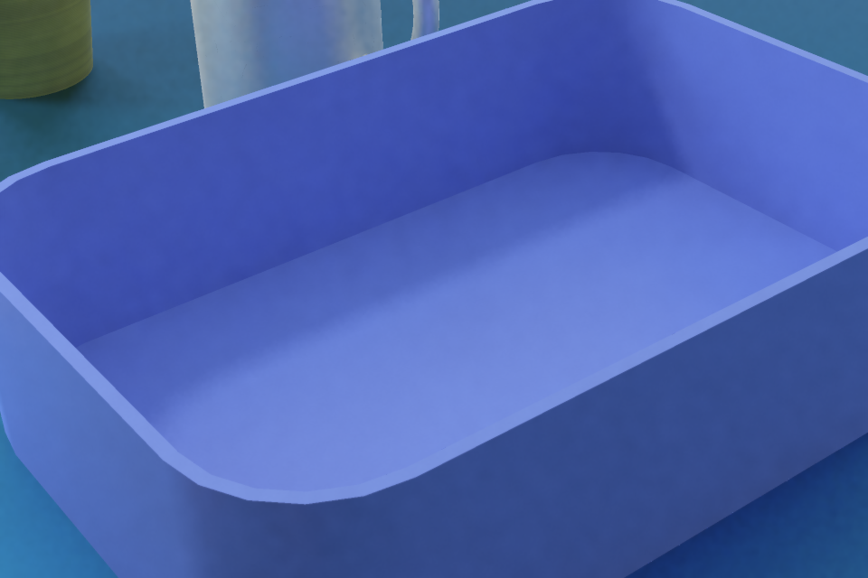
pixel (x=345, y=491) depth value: 12.8 inches.
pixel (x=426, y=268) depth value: 20.6 inches.
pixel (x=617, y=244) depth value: 21.0 inches.
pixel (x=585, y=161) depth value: 23.1 inches.
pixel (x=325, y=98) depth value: 20.1 inches.
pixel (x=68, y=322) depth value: 19.1 inches.
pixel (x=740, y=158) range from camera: 21.5 inches.
